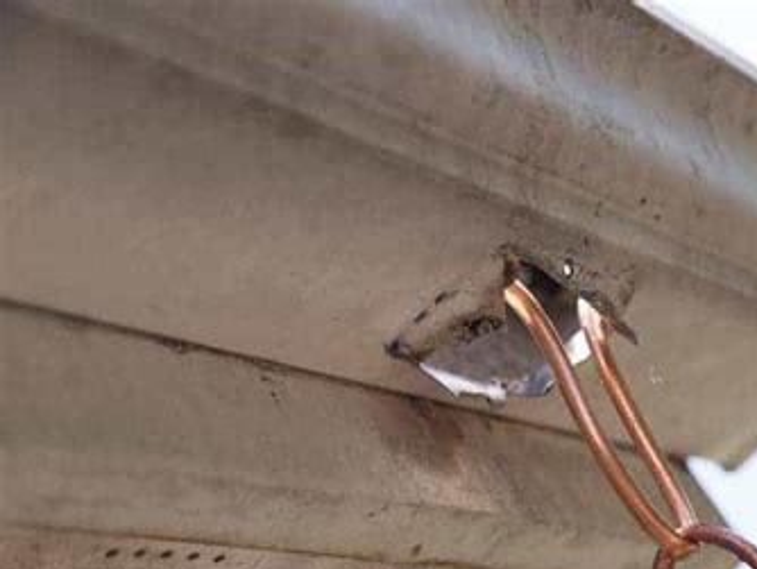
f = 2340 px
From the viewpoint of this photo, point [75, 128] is 0.690m away.
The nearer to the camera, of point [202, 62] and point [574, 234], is point [202, 62].
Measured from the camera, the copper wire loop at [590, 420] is 0.793m away.
